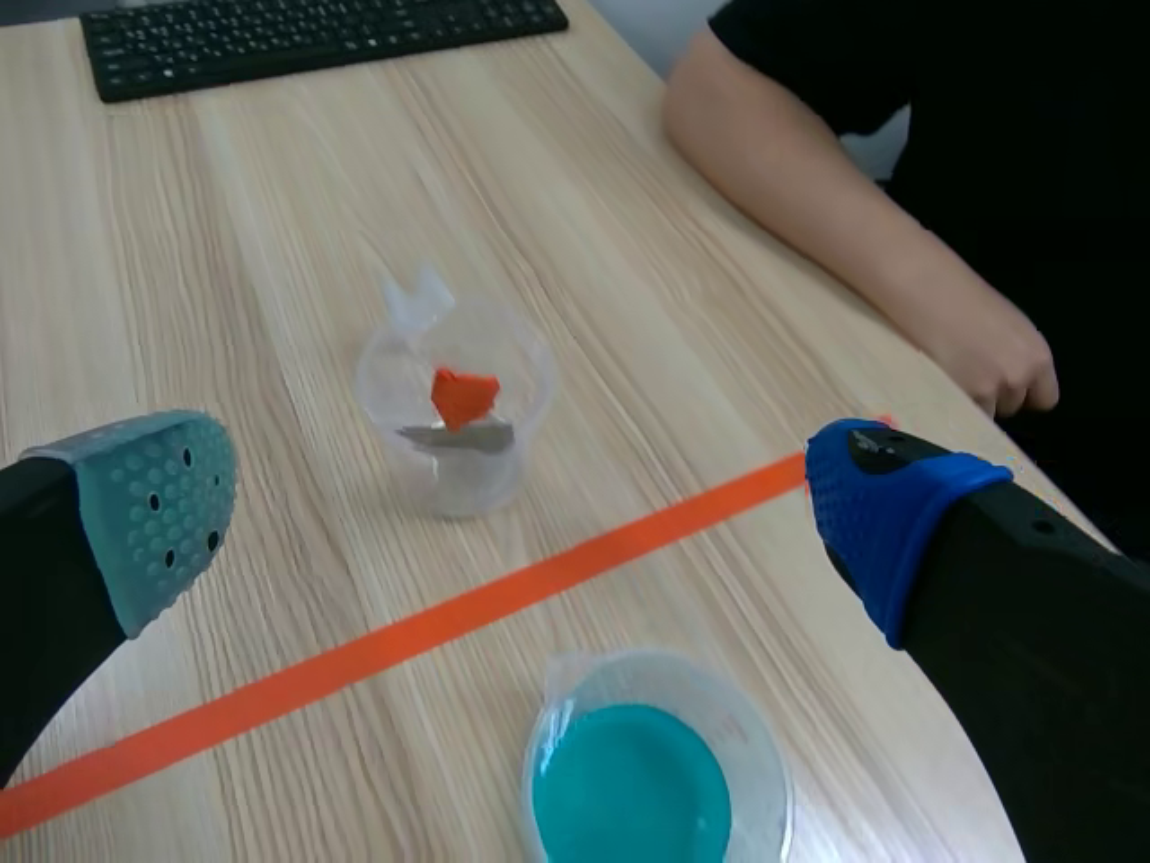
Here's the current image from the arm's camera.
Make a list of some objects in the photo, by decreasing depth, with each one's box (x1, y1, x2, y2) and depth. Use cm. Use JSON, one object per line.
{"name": "clear plastic cup", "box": [356, 273, 557, 518], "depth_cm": 36.3}
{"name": "cup with teal liquid", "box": [521, 651, 792, 863], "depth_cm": 31.4}
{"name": "orange tape strip", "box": [0, 453, 805, 840], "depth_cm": 29.7}
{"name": "clear plastic cup", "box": [521, 651, 794, 863], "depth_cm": 28.5}

